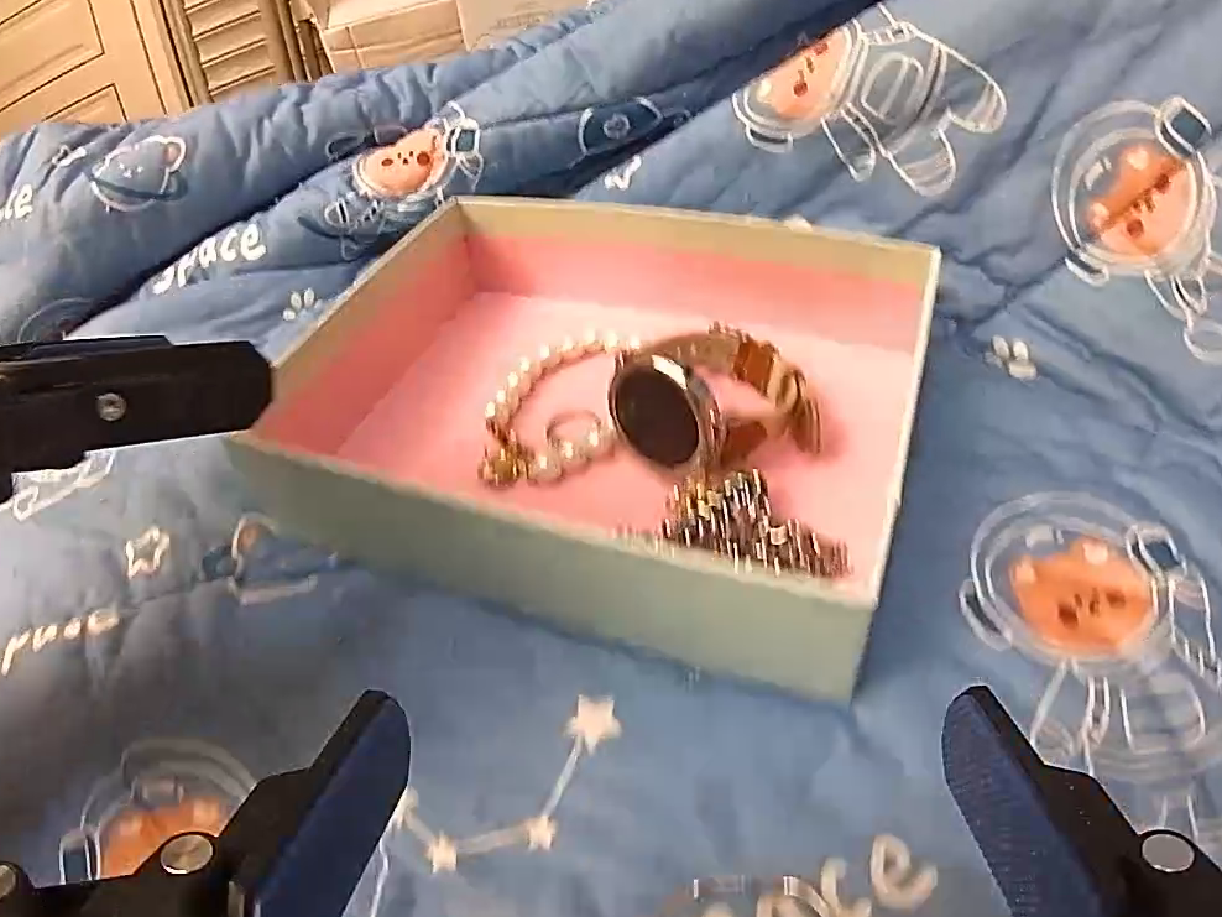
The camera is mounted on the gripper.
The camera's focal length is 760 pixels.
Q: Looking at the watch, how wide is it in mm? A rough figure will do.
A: 65 mm
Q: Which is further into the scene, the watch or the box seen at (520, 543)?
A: the watch
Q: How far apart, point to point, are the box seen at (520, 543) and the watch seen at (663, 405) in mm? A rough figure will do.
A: 71 mm
